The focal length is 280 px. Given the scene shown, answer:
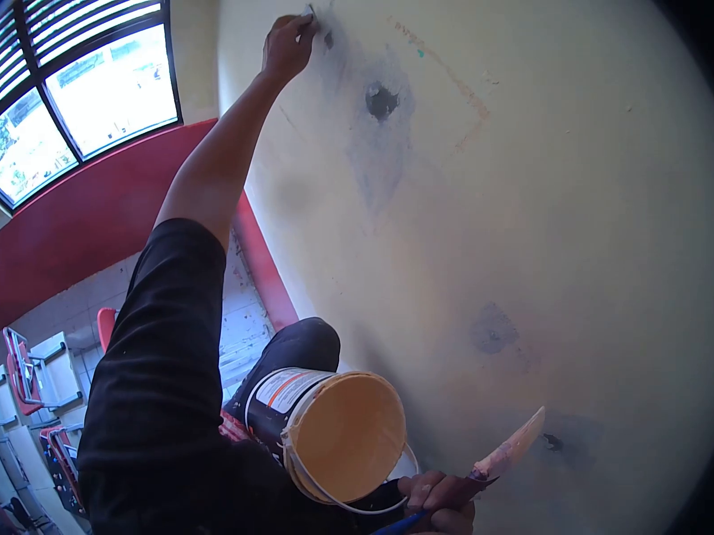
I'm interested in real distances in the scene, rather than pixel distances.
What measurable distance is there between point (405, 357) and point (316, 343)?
0.169 meters

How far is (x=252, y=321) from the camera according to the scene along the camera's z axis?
7.390ft

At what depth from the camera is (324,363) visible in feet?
1.691

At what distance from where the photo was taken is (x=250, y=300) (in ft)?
7.525

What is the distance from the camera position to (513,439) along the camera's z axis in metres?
0.182

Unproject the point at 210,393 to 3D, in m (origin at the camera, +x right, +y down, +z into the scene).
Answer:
(-0.108, 0.095, 0.168)

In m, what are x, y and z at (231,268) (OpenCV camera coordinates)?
(-1.207, 0.001, 2.445)

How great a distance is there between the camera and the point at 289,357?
18.53 inches

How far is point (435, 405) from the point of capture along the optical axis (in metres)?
0.412

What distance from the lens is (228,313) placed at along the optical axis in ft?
7.399

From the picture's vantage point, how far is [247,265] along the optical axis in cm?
242.8

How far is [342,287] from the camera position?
60.6 centimetres

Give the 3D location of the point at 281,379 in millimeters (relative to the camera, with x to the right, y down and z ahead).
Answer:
(-109, 164, 368)
